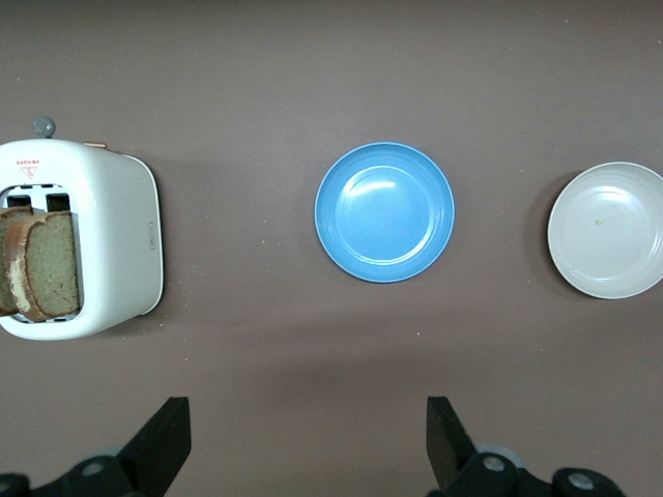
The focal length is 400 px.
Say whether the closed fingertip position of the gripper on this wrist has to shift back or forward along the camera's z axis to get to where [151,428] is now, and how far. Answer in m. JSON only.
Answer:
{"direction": "back", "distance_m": 0.039}

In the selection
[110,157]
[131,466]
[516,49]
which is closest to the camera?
[131,466]

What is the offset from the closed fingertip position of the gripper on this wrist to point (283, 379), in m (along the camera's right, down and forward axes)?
(-0.068, 0.131, 0.447)

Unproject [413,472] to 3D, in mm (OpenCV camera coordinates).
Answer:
(123, 344, 623)

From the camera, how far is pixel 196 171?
1.925 ft

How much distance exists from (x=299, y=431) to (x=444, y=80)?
0.570 meters

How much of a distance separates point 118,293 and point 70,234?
8.3cm

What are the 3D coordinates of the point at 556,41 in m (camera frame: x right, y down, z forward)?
(0.322, -0.307, 0.578)

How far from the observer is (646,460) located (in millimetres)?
625

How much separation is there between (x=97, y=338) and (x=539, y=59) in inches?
30.52

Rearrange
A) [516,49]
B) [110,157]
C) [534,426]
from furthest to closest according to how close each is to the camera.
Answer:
1. [534,426]
2. [516,49]
3. [110,157]

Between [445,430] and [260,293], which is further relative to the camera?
[260,293]

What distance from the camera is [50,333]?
0.439m

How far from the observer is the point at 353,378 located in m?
0.612

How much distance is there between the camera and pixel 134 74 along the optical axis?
576mm

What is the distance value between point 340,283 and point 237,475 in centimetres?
34.3

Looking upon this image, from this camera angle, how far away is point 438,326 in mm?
607

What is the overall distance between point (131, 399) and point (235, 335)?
0.191 m

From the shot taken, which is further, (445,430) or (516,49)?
(516,49)

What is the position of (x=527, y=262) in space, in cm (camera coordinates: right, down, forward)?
(29.0, 1.4, 60.0)

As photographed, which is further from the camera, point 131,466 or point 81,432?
point 81,432

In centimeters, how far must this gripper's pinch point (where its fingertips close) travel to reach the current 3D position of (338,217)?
43.3

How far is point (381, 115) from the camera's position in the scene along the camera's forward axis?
1.914 ft

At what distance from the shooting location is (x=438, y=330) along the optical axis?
23.91 inches

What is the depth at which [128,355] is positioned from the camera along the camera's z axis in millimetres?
606

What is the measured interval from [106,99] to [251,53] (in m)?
0.221

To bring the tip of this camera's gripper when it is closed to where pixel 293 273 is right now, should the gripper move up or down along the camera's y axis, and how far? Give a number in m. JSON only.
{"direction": "up", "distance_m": 0.031}
